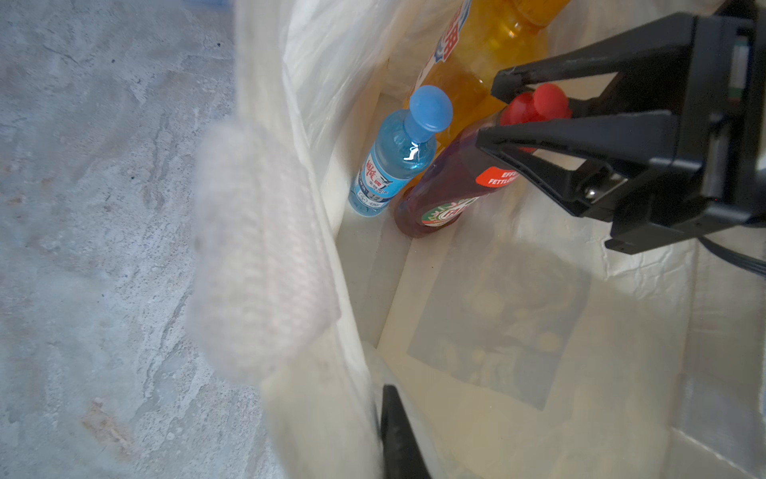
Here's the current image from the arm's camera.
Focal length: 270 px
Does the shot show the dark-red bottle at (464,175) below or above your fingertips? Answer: The dark-red bottle at (464,175) appears above the fingertips in the shot.
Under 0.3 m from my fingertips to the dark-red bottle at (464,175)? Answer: Yes
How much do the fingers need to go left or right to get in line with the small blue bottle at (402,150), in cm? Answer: Something like 1.9 cm right.
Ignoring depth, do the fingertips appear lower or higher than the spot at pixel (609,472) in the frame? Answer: The fingertips are higher in the frame.
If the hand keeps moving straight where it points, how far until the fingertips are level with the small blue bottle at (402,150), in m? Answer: Approx. 0.149 m.
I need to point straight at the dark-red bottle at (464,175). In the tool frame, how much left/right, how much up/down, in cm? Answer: Move the gripper 6.0 cm right and 4.4 cm up.
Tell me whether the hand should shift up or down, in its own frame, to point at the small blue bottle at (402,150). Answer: Move up.
